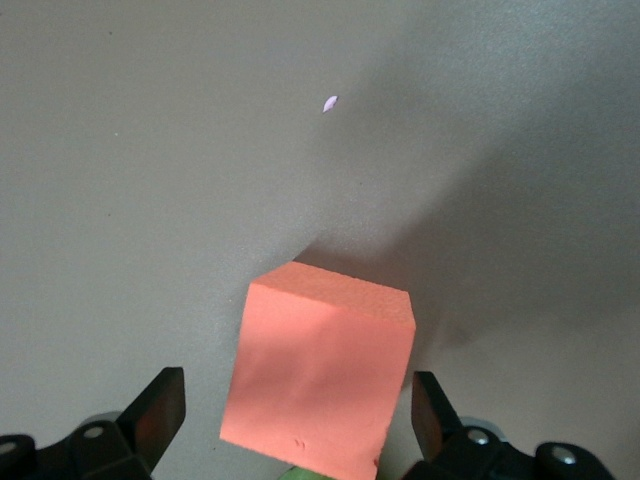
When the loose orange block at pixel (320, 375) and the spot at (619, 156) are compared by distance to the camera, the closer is the loose orange block at pixel (320, 375).
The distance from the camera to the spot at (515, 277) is 17.6 cm.
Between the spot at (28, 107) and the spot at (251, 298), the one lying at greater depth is the spot at (28, 107).
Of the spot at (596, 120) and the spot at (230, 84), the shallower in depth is the spot at (596, 120).
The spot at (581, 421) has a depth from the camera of 17.7 cm.
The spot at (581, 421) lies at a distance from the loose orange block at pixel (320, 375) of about 13.2 cm.
